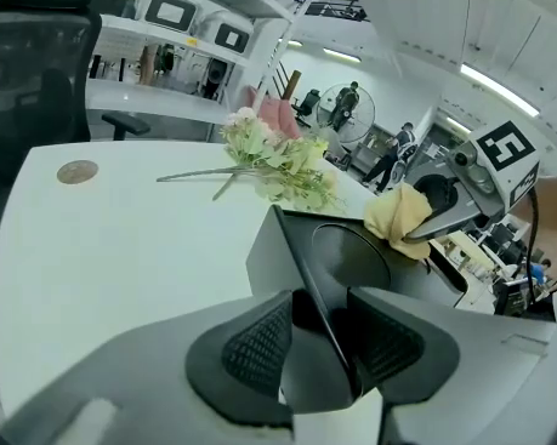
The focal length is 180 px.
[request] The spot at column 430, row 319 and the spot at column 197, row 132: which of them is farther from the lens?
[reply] spot at column 197, row 132
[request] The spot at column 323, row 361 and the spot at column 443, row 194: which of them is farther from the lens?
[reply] spot at column 443, row 194
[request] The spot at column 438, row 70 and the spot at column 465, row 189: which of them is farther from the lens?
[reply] spot at column 438, row 70
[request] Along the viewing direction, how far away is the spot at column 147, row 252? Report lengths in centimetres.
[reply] 16.7
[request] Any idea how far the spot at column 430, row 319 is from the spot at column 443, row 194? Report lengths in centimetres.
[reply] 21.4
